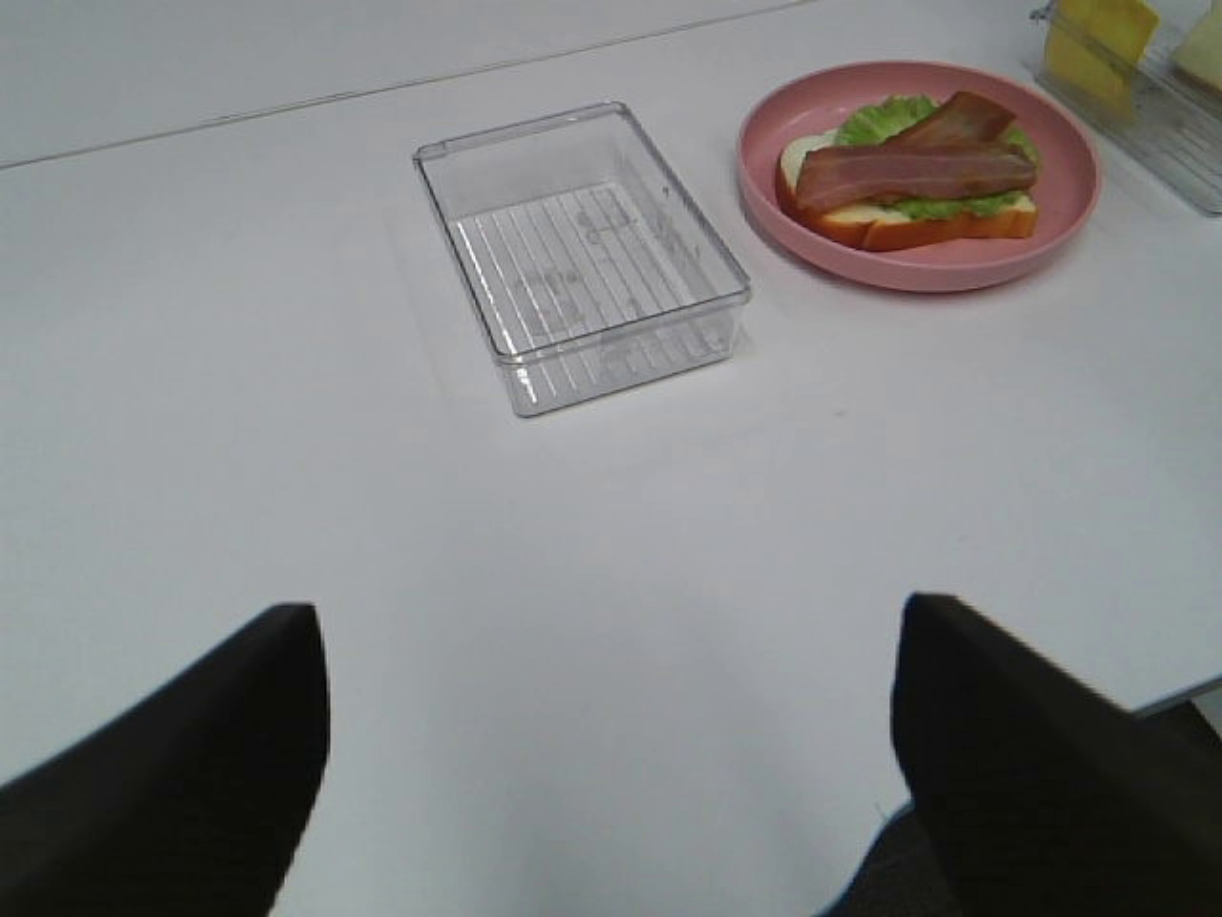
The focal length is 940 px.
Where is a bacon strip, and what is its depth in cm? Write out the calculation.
Location: (837, 176)
Endpoints: (799, 182), (1025, 158)
Apparent size = √((1025 - 799)² + (182 - 158)²) = 227 px
True size ≈ 13.1 cm
Distance = focal length · true size / apparent size = 940 · 13.1 / 227 = 54.2 cm
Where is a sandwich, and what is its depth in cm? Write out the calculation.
Location: (913, 172)
Endpoints: (775, 183), (1037, 159)
Apparent size = √((1037 - 775)² + (183 - 159)²) = 263 px
True size ≈ 14.9 cm
Distance = focal length · true size / apparent size = 940 · 14.9 / 263 = 53.3 cm
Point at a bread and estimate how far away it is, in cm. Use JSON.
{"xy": [871, 228], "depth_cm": 53.2}
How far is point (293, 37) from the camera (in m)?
0.741
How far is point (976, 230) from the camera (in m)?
0.543
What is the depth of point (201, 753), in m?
0.086
